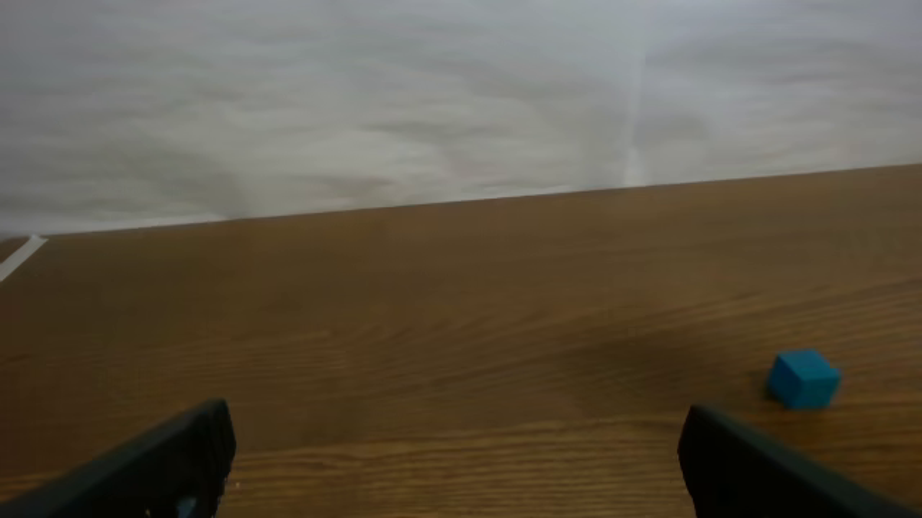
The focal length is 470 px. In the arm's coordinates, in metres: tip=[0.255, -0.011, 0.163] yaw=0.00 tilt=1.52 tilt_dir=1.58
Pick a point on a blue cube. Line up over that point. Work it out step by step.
Blue cube: at (803, 379)
Spot straight below the gripper: below the picture
Error right in the picture ≈ 0.204 m
Error up in the picture ≈ 0.167 m
Picture right, in the arm's axes = (cos(yaw), sin(yaw)) = (cos(0.00), sin(0.00)) = (1.000, 0.000)
Picture up, in the arm's axes = (-sin(yaw), cos(yaw)) = (0.000, 1.000)
Move = error right * picture right + error up * picture up = 0.204 * (1.000, 0.000) + 0.167 * (0.000, 1.000) = (0.204, 0.167) m
Goal = tip + move = (0.255, -0.011) + (0.204, 0.167) = (0.459, 0.156) m
Length of the move = sqrt(0.204^2 + 0.167^2) = 0.264 m
Lined up already (within 0.02 m)? 0.264 >= 0.02, so no
